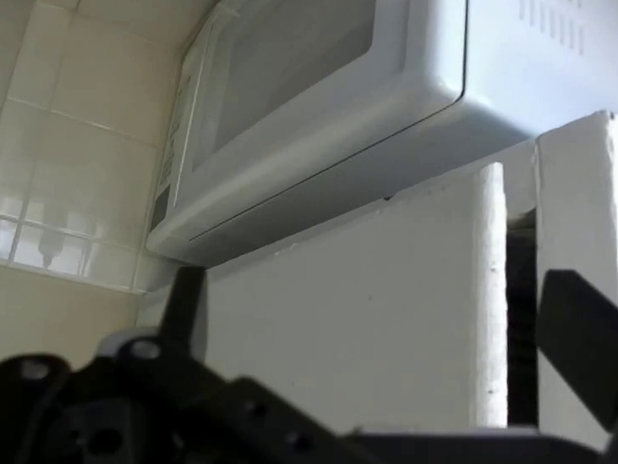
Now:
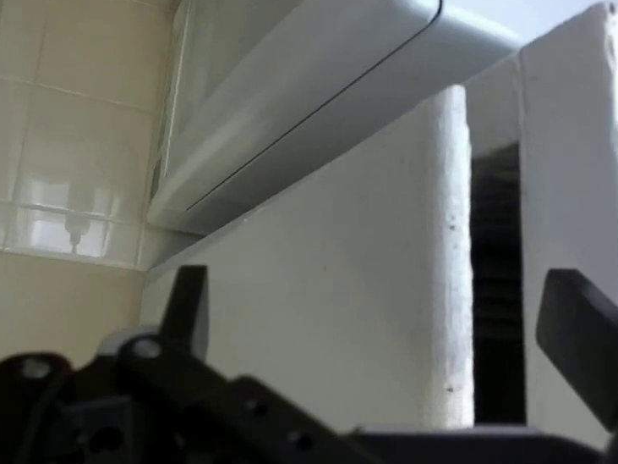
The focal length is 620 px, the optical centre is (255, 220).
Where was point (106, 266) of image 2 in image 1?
[102, 287]
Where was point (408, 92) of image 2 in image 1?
[423, 156]
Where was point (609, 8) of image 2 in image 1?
[609, 115]
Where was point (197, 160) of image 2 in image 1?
[215, 196]
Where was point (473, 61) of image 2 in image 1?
[485, 136]
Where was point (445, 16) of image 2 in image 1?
[466, 98]
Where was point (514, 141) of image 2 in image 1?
[532, 208]
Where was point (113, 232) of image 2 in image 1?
[111, 255]
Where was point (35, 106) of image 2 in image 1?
[47, 131]
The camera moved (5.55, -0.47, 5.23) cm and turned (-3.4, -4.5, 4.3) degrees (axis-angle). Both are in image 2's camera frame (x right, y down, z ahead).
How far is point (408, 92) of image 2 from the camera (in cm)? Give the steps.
Match in image 1: (423, 156)
Lens distortion: small
Without the rotation = (423, 156) rotated by (3.4, 4.5, -4.3) degrees = (471, 102)
Shift in x = 471 − 408 = 63 px
Pixels from centre = 471 − 255 = 216 px
Depth = (focal length × move right − pixels from centre × move ahead) / shift = (620 × 5.55 − 216 × 5.23) / 63 = (3441 − 1129.68) / 63 = 2311.32 / 63 = 36.7 cm
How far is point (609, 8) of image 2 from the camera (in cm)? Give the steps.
Match in image 1: (609, 115)
Lens distortion: small
Without the rotation = (609, 115) rotated by (3.4, 4.5, -4.3) degrees = (671, 40)
Shift in x = 671 − 609 = 62 px
Pixels from centre = 671 − 255 = 416 px
Depth = (focal length × move right − pixels from centre × move ahead) / shift = (620 × 5.55 − 416 × 5.23) / 62 = (3441 − 2175.68) / 62 = 1265.32 / 62 = 20.4 cm
